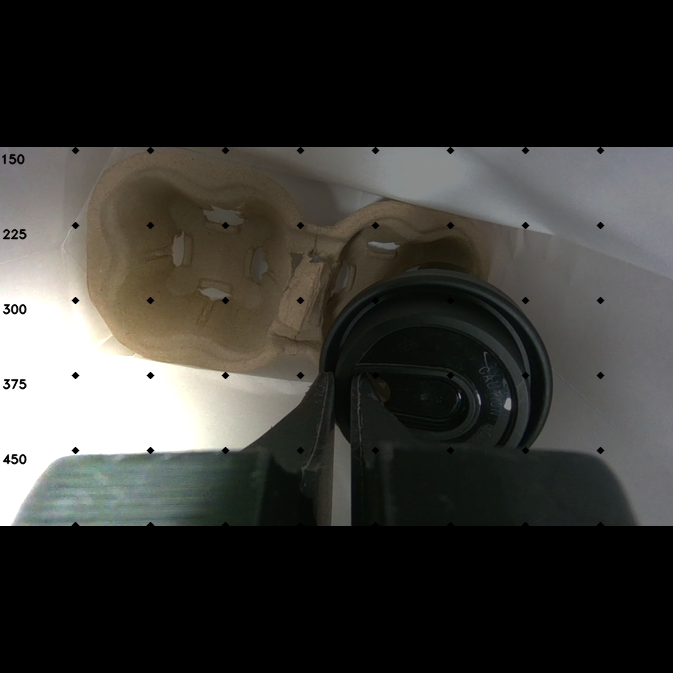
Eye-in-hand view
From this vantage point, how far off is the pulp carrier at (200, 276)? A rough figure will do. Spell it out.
Nine inches.
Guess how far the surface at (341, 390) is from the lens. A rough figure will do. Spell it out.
Five inches.
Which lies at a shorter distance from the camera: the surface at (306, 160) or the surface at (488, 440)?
The surface at (488, 440).
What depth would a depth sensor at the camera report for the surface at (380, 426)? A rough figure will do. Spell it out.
Four inches.
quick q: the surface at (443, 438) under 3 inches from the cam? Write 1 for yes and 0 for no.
0
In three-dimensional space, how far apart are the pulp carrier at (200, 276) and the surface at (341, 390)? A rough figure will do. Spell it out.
Six inches.
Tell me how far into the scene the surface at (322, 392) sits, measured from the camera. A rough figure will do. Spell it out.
Five inches.
